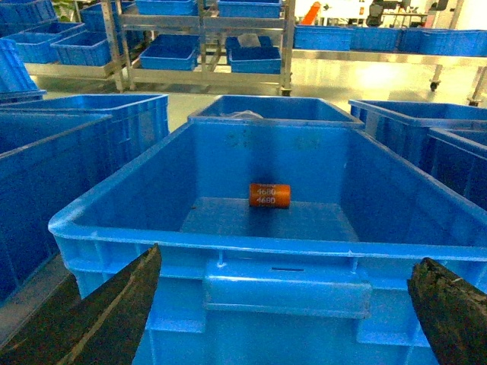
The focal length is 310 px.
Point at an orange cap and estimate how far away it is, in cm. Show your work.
Position in the image: (271, 195)
Opposite edges: (250, 194), (290, 196)
Span in the image = √((290 - 250)² + (196 - 194)²) = 40 px
Actual span ≈ 7.5 cm
Distance = focal length × actual span / span in the image = 310 × 7.5 / 40 = 58.1 cm
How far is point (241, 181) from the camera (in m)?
0.609
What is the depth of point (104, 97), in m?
1.036
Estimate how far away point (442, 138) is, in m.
0.539
